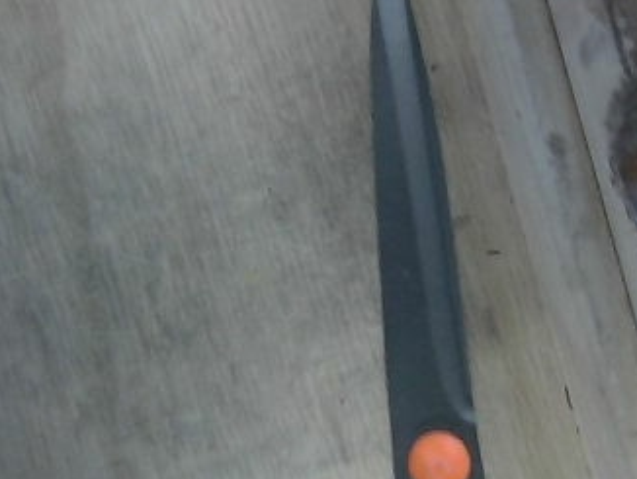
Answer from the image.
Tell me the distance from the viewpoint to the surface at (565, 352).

0.245 m or so.

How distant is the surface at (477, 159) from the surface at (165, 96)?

roughly 0.085 m

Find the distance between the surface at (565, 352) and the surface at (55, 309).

roughly 0.136 m

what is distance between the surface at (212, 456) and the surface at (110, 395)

It comes to 0.031 m.

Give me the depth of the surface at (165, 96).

I'd estimate 0.239 m.

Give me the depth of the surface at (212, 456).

I'd estimate 0.241 m.

